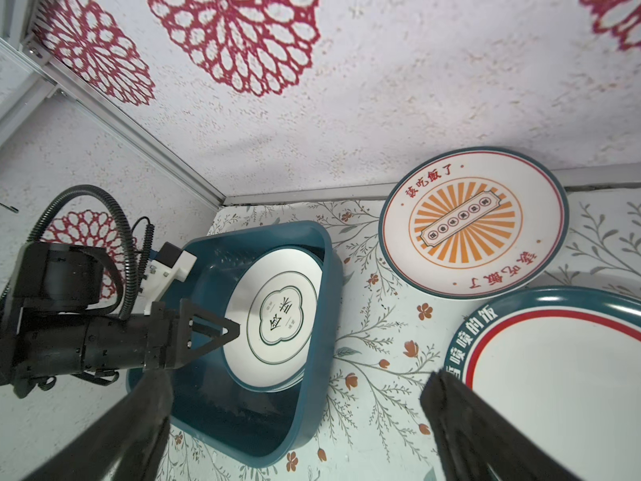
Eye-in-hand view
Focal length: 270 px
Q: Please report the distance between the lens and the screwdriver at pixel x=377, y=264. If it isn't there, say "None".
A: None
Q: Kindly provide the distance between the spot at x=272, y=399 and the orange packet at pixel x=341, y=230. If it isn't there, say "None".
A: None
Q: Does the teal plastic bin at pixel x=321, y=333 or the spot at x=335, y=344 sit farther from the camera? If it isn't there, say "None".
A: The spot at x=335, y=344 is more distant.
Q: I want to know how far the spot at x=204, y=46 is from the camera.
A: Approximately 32.1 centimeters.
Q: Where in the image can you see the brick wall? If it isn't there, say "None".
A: None
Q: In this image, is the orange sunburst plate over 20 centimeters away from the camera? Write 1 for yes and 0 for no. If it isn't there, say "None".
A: 1
